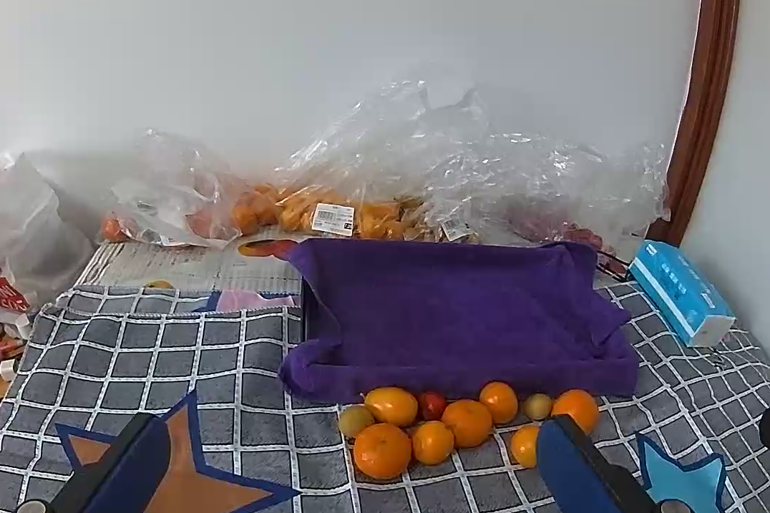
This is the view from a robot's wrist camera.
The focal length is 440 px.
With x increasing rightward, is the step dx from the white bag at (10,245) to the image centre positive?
yes
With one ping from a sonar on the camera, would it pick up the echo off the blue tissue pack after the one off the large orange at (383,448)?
yes
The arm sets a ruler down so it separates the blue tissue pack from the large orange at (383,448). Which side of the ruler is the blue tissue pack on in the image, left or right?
right
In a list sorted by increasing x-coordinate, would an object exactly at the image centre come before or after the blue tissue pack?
before
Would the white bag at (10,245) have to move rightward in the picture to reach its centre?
yes
